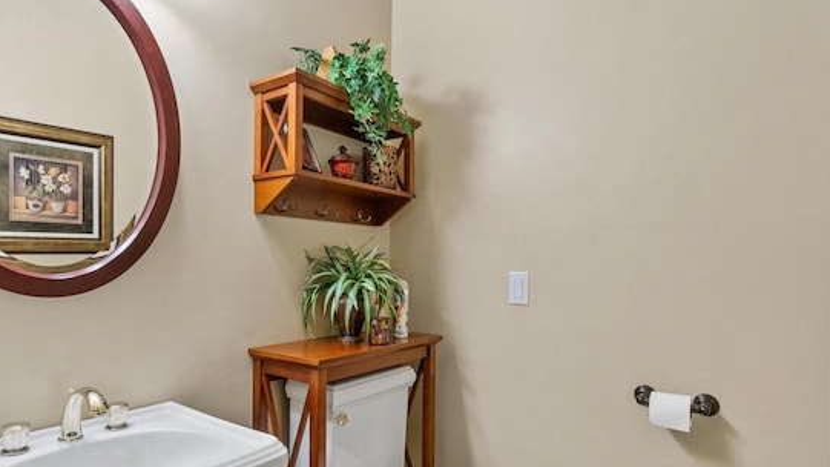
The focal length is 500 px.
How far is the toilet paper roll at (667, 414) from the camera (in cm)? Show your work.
Endpoints: (648, 412), (691, 412)
True span ≈ 12.8 cm
Span in the image = 691 − 648 = 43 px
Distance from the camera = focal length × true span / span in the image = 500 × 12.8 / 43 = 148.8 cm
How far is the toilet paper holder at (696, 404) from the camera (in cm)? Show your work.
Endpoints: (633, 395), (720, 409)
True span ≈ 26.1 cm
Span in the image = √((720 − 633)² + (409 − 395)²) = 88 px
Distance from the camera = focal length × true span / span in the image = 500 × 26.1 / 88 = 148.3 cm
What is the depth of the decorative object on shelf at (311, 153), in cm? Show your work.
Endpoints: (303, 128), (316, 172)
True span ≈ 15.8 cm
Span in the image = √((316 − 303)² + (172 − 128)²) = 46 px
Distance from the camera = focal length × true span / span in the image = 500 × 15.8 / 46 = 171.7 cm
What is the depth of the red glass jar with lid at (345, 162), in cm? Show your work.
Endpoints: (343, 145), (343, 178)
True span ≈ 12.1 cm
Span in the image = 178 − 145 = 33 px
Distance from the camera = focal length × true span / span in the image = 500 × 12.1 / 33 = 183.3 cm
